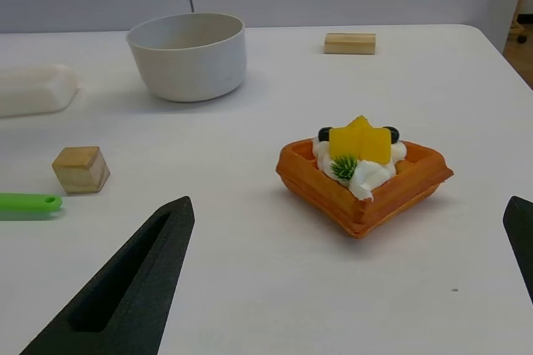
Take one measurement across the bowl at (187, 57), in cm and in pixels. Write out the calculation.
Physical size ≈ 12.5 cm
Opposite edges: (137, 66), (245, 49)
Size in pixels = √((245 − 137)² + (66 − 49)²) = 109 px
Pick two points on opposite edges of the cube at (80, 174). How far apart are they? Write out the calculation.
Physical size ≈ 4.2 cm
Opposite edges: (79, 147), (81, 193)
Size in pixels = √((81 − 79)² + (193 − 147)²) = 46 px
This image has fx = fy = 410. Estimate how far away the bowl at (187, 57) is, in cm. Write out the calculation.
Distance from the camera = focal length × physical size / size in pixels = 410 × 12.5 / 109 = 47.0 cm
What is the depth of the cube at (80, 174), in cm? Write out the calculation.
Distance from the camera = focal length × physical size / size in pixels = 410 × 4.2 / 46 = 37.4 cm
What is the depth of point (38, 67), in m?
0.506
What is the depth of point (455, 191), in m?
0.368
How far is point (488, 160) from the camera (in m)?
0.404
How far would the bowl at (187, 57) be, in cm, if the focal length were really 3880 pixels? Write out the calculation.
Distance from the camera = focal length × physical size / size in pixels = 3880 × 12.5 / 109 = 445.0 cm
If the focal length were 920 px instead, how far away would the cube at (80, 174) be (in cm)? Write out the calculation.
Distance from the camera = focal length × physical size / size in pixels = 920 × 4.2 / 46 = 84.0 cm
